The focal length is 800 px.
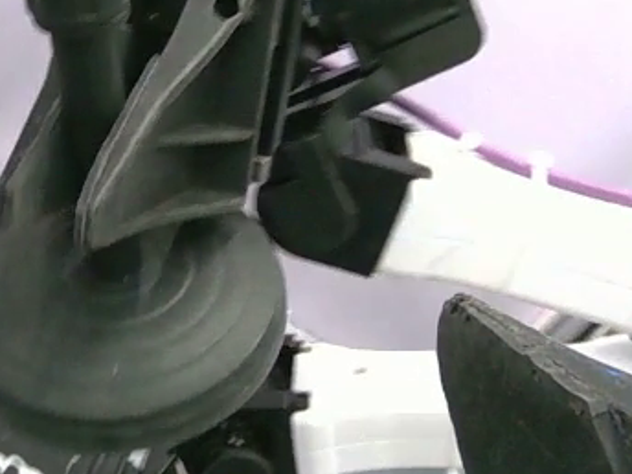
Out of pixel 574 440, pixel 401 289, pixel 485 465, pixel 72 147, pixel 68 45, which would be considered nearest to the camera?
pixel 574 440

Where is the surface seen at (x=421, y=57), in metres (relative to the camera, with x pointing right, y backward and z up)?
(0.043, -0.336, 0.075)

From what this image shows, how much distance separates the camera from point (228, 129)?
243 millimetres

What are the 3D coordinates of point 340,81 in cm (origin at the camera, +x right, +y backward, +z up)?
(1.0, -34.2, 6.7)

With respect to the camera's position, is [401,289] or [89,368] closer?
[89,368]

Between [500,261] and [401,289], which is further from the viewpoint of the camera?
[401,289]

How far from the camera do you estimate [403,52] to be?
333mm

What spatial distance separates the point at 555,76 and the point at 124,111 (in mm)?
513

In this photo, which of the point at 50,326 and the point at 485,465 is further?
the point at 50,326

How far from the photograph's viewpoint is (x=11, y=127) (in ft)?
2.24

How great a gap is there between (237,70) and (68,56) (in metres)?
0.07

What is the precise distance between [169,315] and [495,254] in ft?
0.63

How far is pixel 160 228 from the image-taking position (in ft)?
0.78

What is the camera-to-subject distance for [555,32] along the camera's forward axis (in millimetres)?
634

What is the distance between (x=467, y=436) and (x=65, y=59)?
0.12 metres

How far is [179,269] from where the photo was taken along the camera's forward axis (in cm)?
24.5

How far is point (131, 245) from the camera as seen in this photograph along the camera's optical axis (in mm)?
231

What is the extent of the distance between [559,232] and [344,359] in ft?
0.47

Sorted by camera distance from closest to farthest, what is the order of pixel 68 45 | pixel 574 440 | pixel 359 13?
pixel 574 440 → pixel 68 45 → pixel 359 13

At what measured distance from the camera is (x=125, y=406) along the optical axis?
218 mm

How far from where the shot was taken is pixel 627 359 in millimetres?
438

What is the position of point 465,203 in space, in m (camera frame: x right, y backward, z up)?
(0.066, -0.368, 0.016)

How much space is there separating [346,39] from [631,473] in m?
0.26
